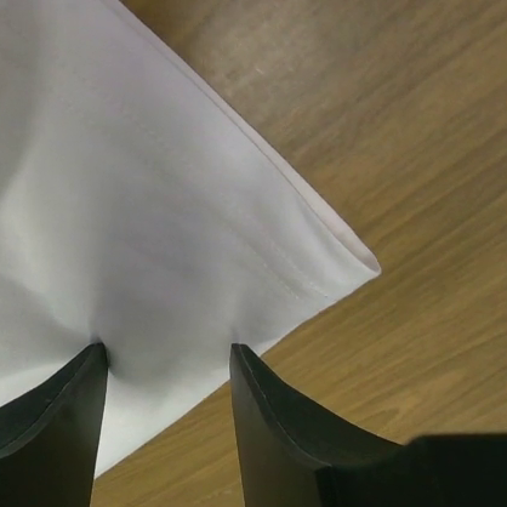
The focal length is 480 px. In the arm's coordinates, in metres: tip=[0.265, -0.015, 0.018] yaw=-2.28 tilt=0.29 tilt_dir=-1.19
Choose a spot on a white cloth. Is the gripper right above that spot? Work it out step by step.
White cloth: pixel (132, 221)
Spot straight below the gripper: (165, 344)
Gap right in the picture ≈ -0.007 m
Gap up in the picture ≈ 0.044 m
Picture right, in the arm's axes = (cos(yaw), sin(yaw)) = (cos(-2.28), sin(-2.28)) = (-0.651, -0.759)
Picture up, in the arm's axes = (-sin(yaw), cos(yaw)) = (0.759, -0.651)
Move = gap right × picture right + gap up × picture up = -0.007 × (-0.651, -0.759) + 0.044 × (0.759, -0.651) = (0.038, -0.023) m
Goal = tip + move = (0.265, -0.015) + (0.038, -0.023) = (0.303, -0.038) m
Distance to move = √(0.038² + (-0.023)²) = 0.044 m
Lined up (within 0.02 m)? 0.044 ≥ 0.02, so no
